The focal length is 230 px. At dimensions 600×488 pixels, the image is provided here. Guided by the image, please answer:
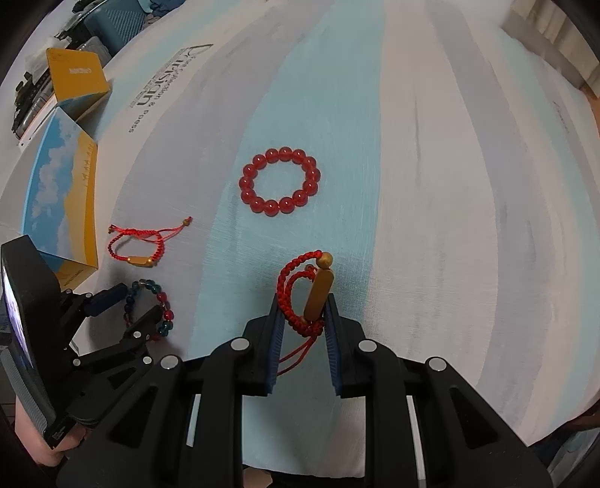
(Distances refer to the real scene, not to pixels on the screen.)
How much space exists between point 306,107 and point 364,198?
132 mm

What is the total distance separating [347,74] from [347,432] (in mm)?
421

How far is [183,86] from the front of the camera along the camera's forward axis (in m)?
0.26

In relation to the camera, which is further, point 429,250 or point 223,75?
point 223,75

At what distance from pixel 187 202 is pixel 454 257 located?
0.26 meters

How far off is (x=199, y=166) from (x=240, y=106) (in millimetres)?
96

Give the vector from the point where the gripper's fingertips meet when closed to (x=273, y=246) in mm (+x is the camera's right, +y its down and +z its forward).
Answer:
(-29, -34, 65)

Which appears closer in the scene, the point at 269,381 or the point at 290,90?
the point at 269,381

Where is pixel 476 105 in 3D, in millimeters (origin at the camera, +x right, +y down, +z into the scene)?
(284, -230, 249)

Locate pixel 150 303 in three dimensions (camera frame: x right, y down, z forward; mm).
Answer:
(-150, 57, 182)

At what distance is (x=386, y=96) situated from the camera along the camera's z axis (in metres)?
0.24

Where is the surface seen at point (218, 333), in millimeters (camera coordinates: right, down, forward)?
(-76, 77, 178)

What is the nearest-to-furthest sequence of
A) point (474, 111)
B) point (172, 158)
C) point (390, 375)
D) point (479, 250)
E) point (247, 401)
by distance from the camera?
point (390, 375)
point (247, 401)
point (479, 250)
point (172, 158)
point (474, 111)

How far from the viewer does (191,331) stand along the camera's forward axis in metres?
0.18

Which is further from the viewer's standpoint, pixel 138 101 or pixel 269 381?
pixel 138 101

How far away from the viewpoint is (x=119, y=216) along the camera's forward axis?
20.3 centimetres

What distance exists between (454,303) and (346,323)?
0.15 meters

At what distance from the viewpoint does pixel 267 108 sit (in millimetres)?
235

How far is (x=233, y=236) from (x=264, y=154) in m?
0.09

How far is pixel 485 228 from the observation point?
192mm

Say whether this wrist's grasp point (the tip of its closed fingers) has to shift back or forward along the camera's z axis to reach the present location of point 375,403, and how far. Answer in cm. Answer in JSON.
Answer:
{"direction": "back", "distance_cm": 7.9}

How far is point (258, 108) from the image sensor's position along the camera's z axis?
23.6 centimetres

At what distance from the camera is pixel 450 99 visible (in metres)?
0.25

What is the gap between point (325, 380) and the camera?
16.7 cm

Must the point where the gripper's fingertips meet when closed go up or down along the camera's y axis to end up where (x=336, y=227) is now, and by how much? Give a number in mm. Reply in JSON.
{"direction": "up", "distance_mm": 51}

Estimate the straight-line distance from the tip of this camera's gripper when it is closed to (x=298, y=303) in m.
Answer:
0.05

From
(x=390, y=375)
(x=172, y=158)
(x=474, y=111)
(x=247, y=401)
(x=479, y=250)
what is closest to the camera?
(x=390, y=375)
